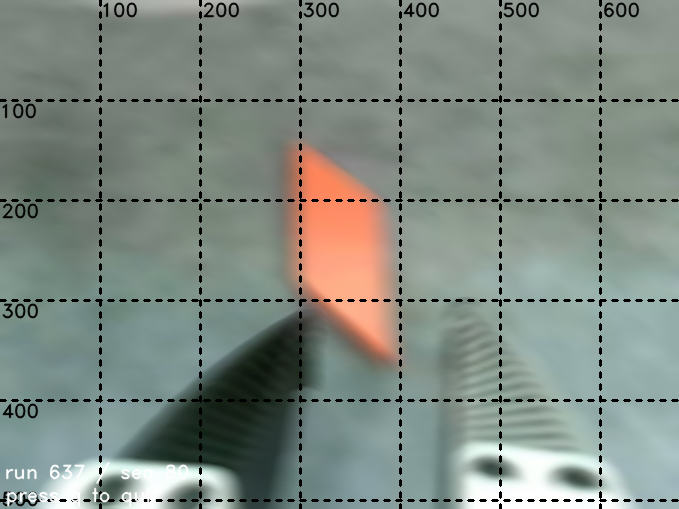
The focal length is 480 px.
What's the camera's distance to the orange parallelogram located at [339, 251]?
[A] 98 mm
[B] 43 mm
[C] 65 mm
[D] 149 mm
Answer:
[D] 149 mm
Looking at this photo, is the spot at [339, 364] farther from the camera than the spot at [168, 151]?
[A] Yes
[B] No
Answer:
[B] No
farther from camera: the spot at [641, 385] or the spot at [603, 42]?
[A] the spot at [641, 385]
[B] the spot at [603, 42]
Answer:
[B] the spot at [603, 42]
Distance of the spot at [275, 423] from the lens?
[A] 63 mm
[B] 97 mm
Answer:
[B] 97 mm
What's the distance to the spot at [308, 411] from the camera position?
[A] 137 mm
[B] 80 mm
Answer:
[A] 137 mm
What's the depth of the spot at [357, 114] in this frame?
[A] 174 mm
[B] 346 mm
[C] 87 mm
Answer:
[A] 174 mm
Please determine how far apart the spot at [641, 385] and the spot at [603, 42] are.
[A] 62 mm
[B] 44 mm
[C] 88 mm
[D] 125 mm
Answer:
[D] 125 mm
